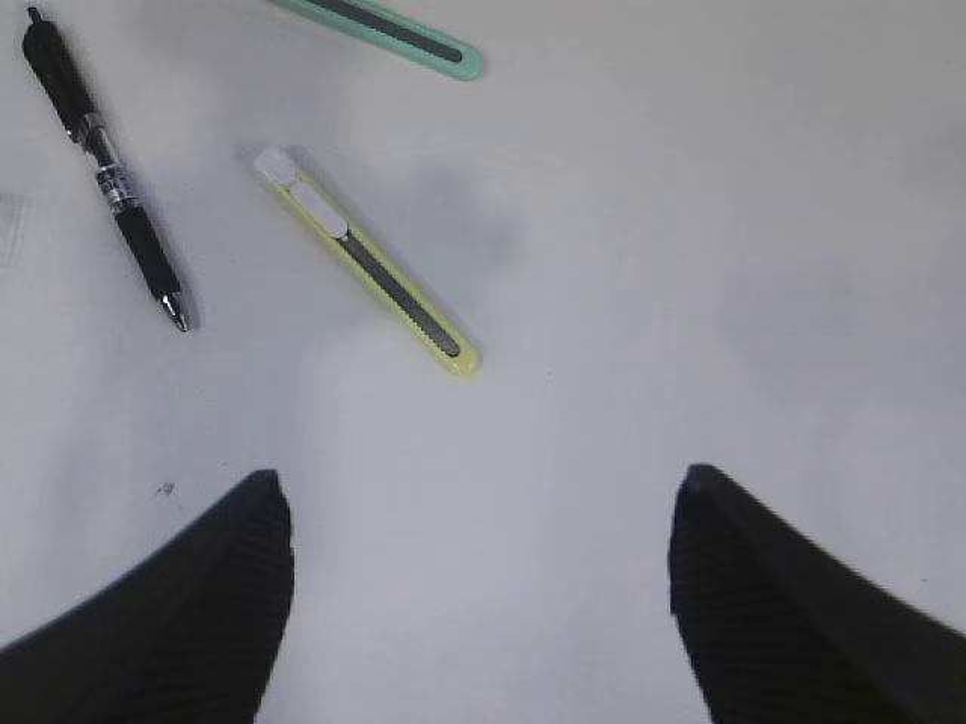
<question>How far is the yellow knife at pixel (x=372, y=261) in front of your fingers, counting only the gripper's forward direction (cm)?</question>
<answer>about 20.3 cm</answer>
<question>Estimate depth: the green knife at pixel (x=393, y=35). Report lengths in cm.</question>
<answer>about 32.7 cm</answer>
<question>For alignment with the green knife at pixel (x=393, y=35), how should the TCP move across and up or down in its own frame (cm)?</question>
<answer>left 3.3 cm, up 5.7 cm</answer>
<question>how far left-right is the yellow knife at pixel (x=372, y=261) relative to the hand
Report lengths in cm.</question>
<answer>left 4.2 cm</answer>
